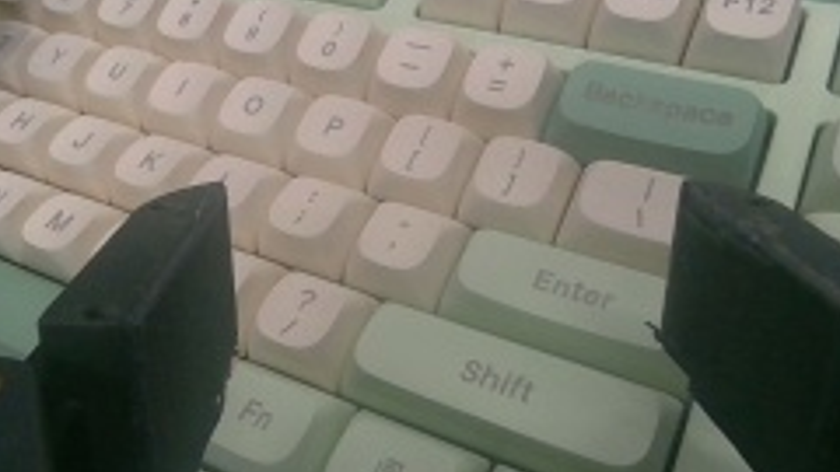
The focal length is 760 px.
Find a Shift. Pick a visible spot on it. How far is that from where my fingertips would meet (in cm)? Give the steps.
Where the fingertips would meet: at (457, 299), depth ~ 11.2 cm
Shift: at (502, 382), depth ~ 11.4 cm
Forward = object depth - fingertip depth = 11.4 - 11.2 = 0.2 cm
Right of the fingertips ~ 0.7 cm
Down from the fingertips ~ 1.3 cm
Distance = sqrt(forward**2 + right**2 + down**2) = sqrt(0.2**2 + 0.7**2 + 1.3**2) = 1.5 cm
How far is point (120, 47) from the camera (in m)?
0.17
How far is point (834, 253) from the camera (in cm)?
7.7
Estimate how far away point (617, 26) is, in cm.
14.4
